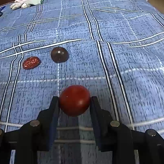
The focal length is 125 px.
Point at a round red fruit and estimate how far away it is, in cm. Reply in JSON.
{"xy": [74, 103], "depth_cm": 10.3}
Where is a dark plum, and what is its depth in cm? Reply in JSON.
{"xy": [59, 54], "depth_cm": 18.9}
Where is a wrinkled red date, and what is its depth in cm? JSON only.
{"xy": [31, 62], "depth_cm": 19.5}
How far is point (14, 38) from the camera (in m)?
0.257
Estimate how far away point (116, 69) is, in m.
0.163
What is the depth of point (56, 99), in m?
0.108
